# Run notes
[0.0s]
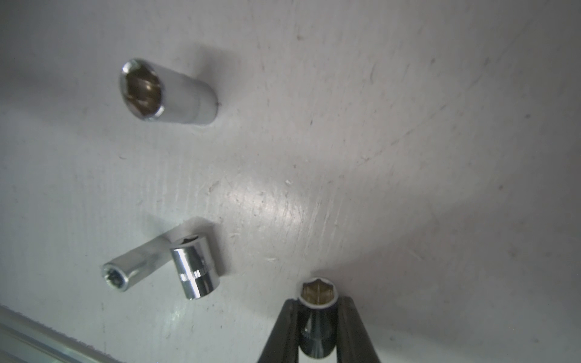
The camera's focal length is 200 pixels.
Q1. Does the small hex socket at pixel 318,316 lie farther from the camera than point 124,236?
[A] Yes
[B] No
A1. B

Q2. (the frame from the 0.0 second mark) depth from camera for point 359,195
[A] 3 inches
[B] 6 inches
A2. A

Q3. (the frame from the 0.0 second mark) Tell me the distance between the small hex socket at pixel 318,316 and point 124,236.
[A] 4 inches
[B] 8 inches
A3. A

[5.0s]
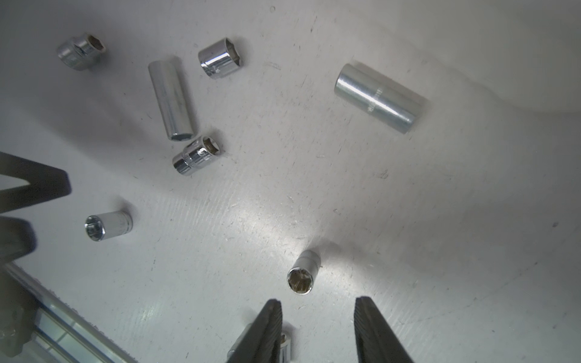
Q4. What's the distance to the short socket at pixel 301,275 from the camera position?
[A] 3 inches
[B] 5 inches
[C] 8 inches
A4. B

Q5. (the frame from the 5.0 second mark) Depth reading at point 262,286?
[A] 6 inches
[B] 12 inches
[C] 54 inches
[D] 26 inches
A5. A

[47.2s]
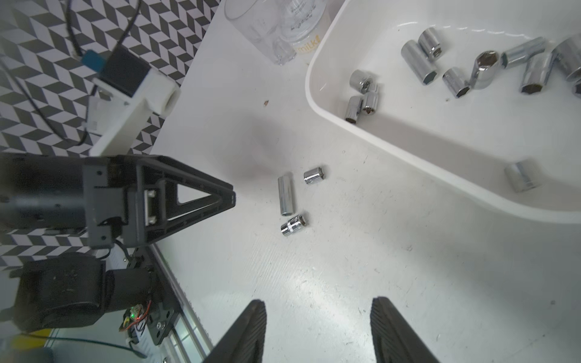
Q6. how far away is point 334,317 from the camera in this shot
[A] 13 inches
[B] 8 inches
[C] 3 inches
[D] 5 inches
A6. B

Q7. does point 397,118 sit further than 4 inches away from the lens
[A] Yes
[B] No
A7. A

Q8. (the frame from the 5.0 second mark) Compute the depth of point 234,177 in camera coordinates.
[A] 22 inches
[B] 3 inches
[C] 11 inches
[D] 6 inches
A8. D

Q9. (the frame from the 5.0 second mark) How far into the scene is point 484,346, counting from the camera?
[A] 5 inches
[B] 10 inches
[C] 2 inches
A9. A

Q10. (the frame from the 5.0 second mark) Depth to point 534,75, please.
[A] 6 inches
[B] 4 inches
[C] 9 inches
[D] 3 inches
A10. B

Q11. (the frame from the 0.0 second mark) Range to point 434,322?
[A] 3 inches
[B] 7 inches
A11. A

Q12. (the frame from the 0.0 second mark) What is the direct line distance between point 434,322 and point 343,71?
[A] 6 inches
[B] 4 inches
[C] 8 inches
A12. B

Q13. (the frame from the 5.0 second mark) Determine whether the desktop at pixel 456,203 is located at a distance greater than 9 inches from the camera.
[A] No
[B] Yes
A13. A

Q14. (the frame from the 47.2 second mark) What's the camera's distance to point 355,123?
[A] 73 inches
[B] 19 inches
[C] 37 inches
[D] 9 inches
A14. D

